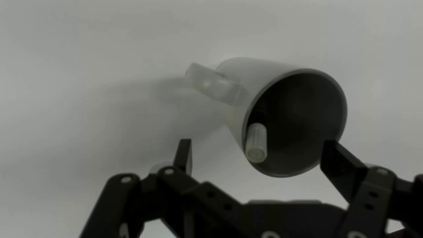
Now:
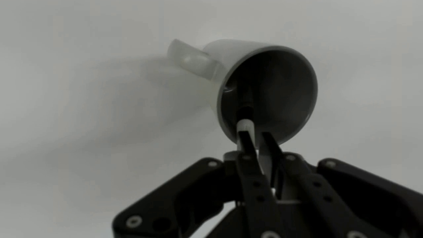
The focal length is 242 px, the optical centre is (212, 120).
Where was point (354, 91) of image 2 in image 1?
[371, 103]
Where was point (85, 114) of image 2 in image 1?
[97, 139]
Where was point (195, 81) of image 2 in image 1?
[209, 101]
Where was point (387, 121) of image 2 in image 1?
[406, 132]
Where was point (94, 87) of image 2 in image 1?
[106, 112]
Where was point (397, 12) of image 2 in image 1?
[413, 21]
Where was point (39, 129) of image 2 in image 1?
[50, 157]
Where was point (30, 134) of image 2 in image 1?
[41, 162]
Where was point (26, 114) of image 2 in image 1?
[37, 143]
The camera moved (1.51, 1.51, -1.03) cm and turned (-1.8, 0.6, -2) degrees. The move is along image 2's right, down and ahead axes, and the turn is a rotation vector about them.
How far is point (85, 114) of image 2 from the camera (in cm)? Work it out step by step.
In image 1: (97, 139)
Lens distortion: small
Corrected for the turn = (97, 139) rotated by (1.8, -0.6, 2) degrees = (94, 127)
Disparity in y = 127 - 114 = 13 px
Pixels from centre = 127 - 120 = 7 px
Depth = (focal length · move down - pixels from centre · move ahead) / disparity = (242 · 1.51 - 7 · (-1.03)) / 13 = (365.42 - (-7.21)) / 13 = 372.63 / 13 = 28.7 cm
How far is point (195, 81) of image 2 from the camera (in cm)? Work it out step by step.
In image 1: (209, 101)
Lens distortion: small
Corrected for the turn = (209, 101) rotated by (1.8, -0.6, 2) degrees = (207, 93)
Disparity in x = 207 - 195 = 12 px
Pixels from centre = 207 - 212 = -5 px
Depth = (focal length · move right - pixels from centre · move ahead) / disparity = (242 · 1.51 - (-5) · (-1.03)) / 12 = (365.42 - 5.15) / 12 = 360.27 / 12 = 30.0 cm
